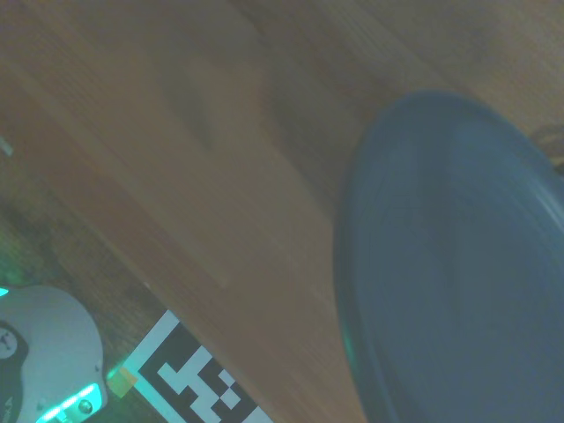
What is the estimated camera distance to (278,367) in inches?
13.76

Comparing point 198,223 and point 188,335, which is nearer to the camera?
point 198,223

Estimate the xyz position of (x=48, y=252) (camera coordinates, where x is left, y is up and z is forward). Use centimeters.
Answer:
(24.7, -4.1, 58.4)

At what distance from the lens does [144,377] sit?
1.879ft

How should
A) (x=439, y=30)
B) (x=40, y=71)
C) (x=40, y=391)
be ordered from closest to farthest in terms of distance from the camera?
1. (x=439, y=30)
2. (x=40, y=71)
3. (x=40, y=391)

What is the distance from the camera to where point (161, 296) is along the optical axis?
37.1 centimetres

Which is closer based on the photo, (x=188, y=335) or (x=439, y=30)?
(x=439, y=30)

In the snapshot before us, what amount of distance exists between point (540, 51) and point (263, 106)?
154 mm

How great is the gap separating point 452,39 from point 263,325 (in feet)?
0.67

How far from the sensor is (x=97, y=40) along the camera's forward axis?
1.192 feet

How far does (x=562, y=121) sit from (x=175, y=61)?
0.23 m

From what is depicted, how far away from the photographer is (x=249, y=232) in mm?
346

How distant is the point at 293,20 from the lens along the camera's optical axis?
321mm

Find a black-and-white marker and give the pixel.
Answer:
(189, 378)

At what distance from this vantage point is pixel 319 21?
31.7 cm

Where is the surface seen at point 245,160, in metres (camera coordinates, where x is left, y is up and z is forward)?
(0.022, 0.034, 0.341)

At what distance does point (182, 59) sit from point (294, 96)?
78mm

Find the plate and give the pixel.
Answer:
(458,263)

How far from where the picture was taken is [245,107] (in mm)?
337
